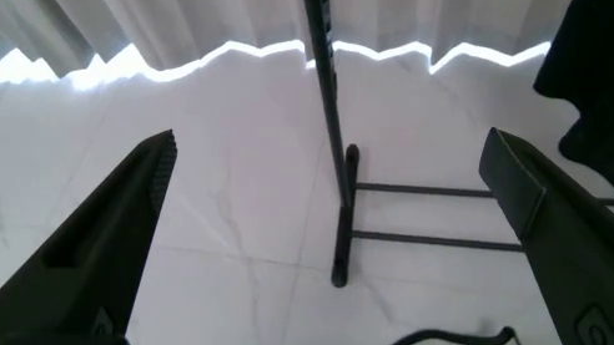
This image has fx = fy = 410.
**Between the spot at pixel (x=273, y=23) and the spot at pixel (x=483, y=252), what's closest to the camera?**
spot at pixel (x=483, y=252)

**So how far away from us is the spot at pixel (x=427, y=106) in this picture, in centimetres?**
119.1

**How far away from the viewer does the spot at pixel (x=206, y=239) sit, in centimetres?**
106.8

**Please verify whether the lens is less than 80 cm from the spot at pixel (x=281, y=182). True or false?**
false

